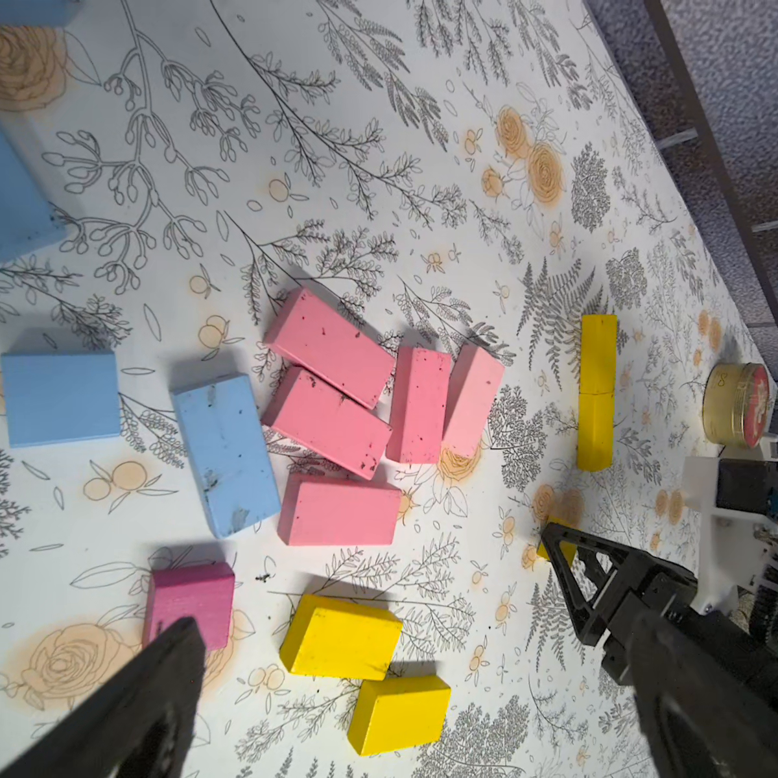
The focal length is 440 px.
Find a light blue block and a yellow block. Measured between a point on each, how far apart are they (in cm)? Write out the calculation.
Light blue block: at (216, 412), depth ≈ 17.7 cm
Yellow block: at (402, 706), depth ≈ 24.8 cm
Offset across the image ≈ 17.7 cm
Depth offset = 24.8 − 17.7 = 7.1 cm
Distance = √(offset across the image² + depth offset²) = √(17.7² + 7.1²) = 19.1 cm
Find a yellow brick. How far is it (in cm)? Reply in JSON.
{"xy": [596, 382], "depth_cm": 35.1}
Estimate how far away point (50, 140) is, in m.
0.151
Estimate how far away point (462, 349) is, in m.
0.272
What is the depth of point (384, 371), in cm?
22.4
